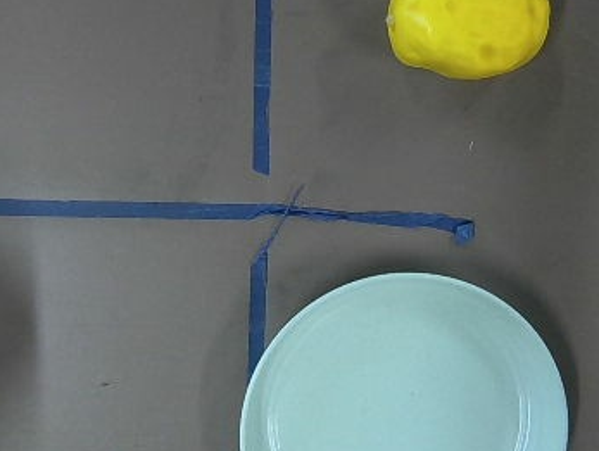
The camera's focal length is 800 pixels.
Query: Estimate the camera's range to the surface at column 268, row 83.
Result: about 478 mm
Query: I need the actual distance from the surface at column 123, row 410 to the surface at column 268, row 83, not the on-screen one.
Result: about 222 mm
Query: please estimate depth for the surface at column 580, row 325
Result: about 509 mm
